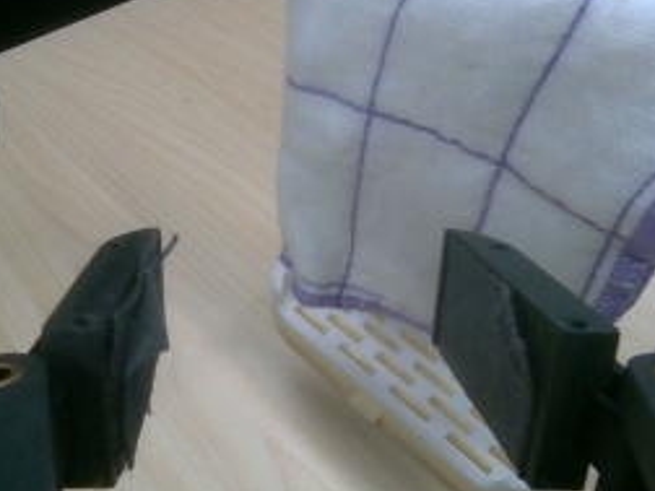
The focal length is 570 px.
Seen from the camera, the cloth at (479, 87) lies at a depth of 15.5 cm.
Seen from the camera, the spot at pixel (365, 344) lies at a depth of 28.7 cm.
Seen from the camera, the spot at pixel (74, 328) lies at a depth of 6.5 cm.
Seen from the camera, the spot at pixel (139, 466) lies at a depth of 25.2 cm.
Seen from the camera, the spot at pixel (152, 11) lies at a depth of 52.9 cm.
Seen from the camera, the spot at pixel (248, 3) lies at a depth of 54.2 cm.
